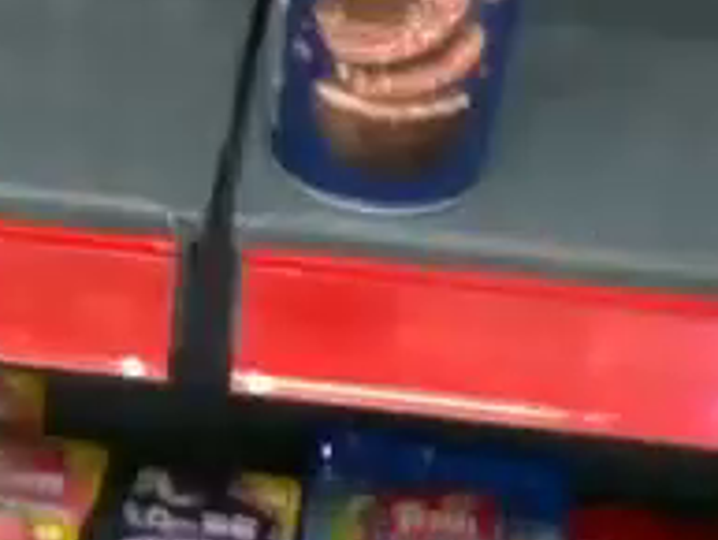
What distance is the point at 187,497 from the camera at?
A. 459 mm B. 755 mm C. 280 mm D. 1241 mm
B
please estimate depth for the point at 113,497
A. 755 mm B. 408 mm
A
From this vantage point, how far off is the point at 169,411?
A. 1266 mm B. 794 mm
B
Give me the range from the camera to the point at 72,433.
A. 8205 mm B. 788 mm C. 3758 mm D. 1721 mm
B
Need to know how much deeper the point at 686,54 is than the point at 552,214.
A. 180 mm B. 357 mm C. 45 mm D. 90 mm
D
How distant is the point at 344,109 from the point at 187,497?
A. 293 mm B. 471 mm
B
How far does the point at 344,109 lie from the point of view of this shot?
A. 178 mm B. 334 mm
B
